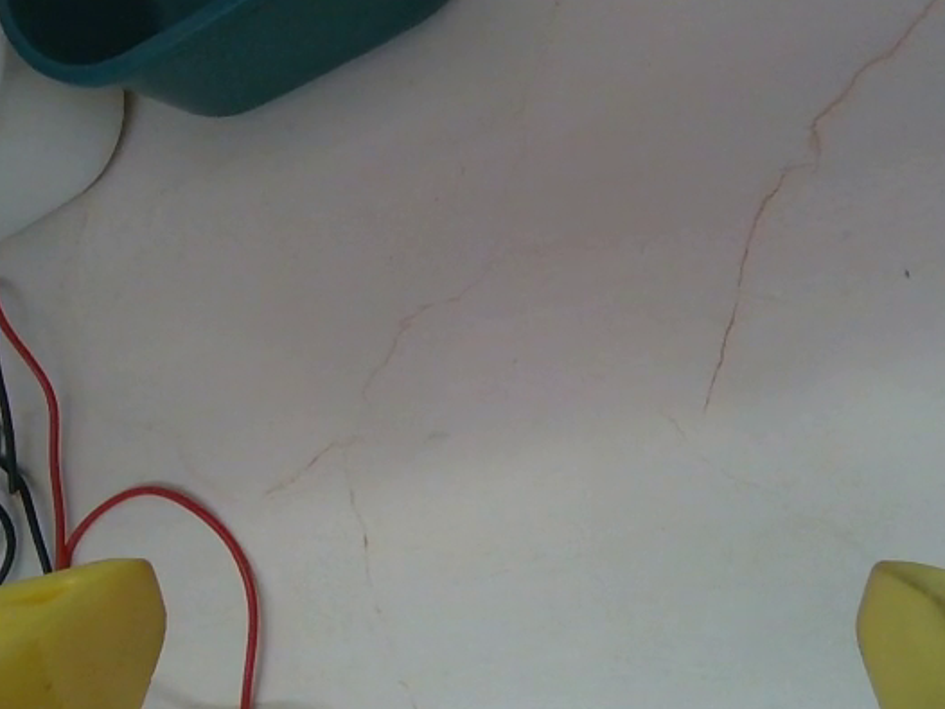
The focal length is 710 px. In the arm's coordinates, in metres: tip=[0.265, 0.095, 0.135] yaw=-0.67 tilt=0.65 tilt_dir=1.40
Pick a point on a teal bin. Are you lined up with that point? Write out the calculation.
Teal bin: at (203, 13)
Where the gripper would land if lowered vertically: (652, 498)
Gap right in the picture: about -0.112 m
Gap up in the picture: about 0.137 m
Picture right, in the arm's axes = (cos(yaw), sin(yaw)) = (cos(-0.67), sin(-0.67)) = (0.784, -0.621)
Picture up, in the arm's axes = (-sin(yaw), cos(yaw)) = (0.621, 0.784)
Move = gap right * picture right + gap up * picture up = -0.112 * (0.784, -0.621) + 0.137 * (0.621, 0.784) = (-0.003, 0.177) m
Target = tip + move = (0.265, 0.095) + (-0.003, 0.177) = (0.262, 0.272) m
Length of the move = sqrt((-0.003)^2 + 0.177^2) = 0.177 m
Lined up (within 0.02 m)? 0.177 >= 0.02, so no
